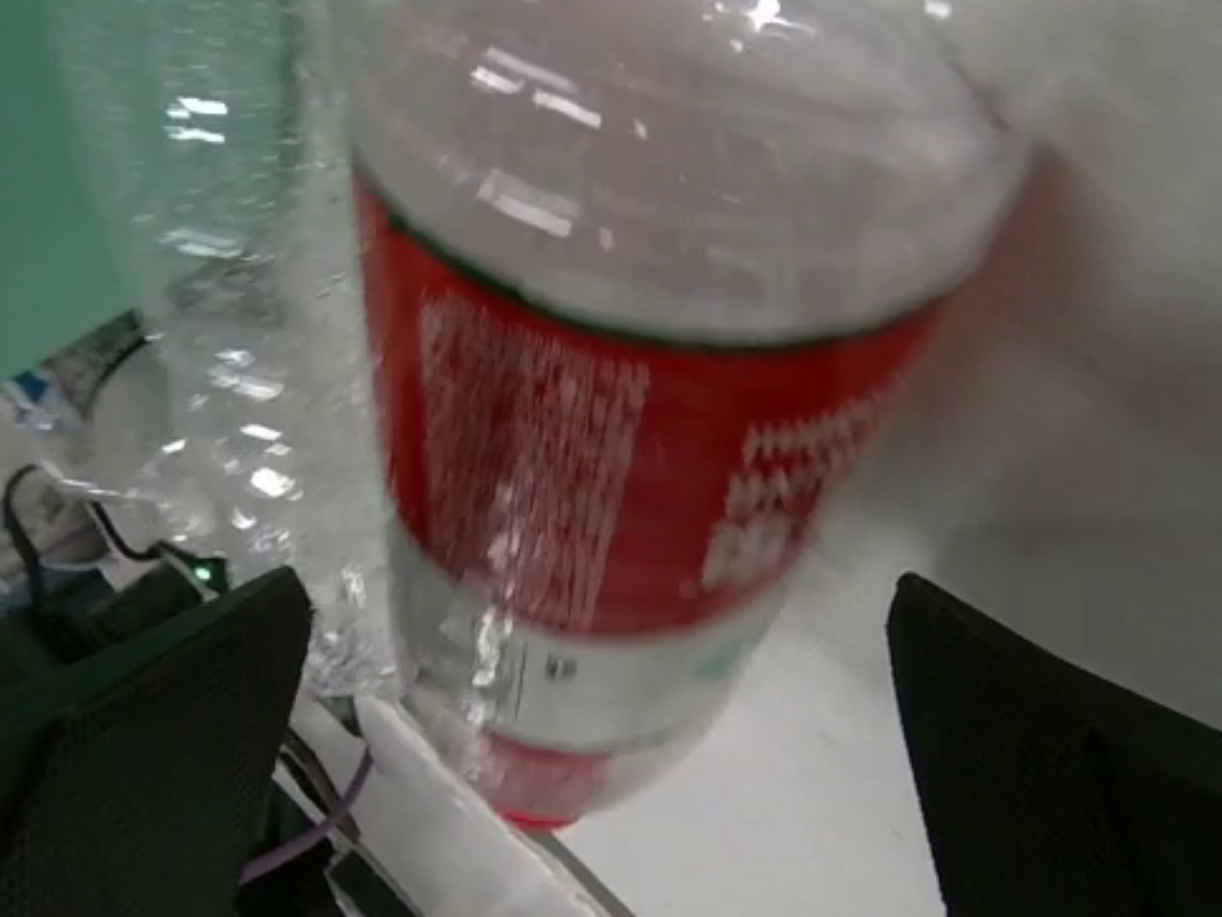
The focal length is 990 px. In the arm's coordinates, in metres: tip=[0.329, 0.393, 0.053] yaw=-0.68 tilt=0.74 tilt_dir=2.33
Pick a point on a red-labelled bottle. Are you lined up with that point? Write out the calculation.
Red-labelled bottle: pixel (614, 458)
Going straight down, the gripper lands at: (597, 582)
Offset right in the image ≈ 0.019 m
Offset up in the image ≈ 0.050 m
Image right, in the arm's axes = (cos(yaw), sin(yaw)) = (cos(-0.68), sin(-0.68)) = (0.778, -0.629)
Image up, in the arm's axes = (-sin(yaw), cos(yaw)) = (0.629, 0.778)
Move = offset right × image right + offset up × image up = 0.019 × (0.778, -0.629) + 0.050 × (0.629, 0.778) = (0.046, 0.027) m
New position = tip + move = (0.329, 0.393) + (0.046, 0.027) = (0.375, 0.420) m
Length of the move = √(0.046² + 0.027²) = 0.053 m
Lined up (within 0.02 m)? 0.053 ≥ 0.02, so no
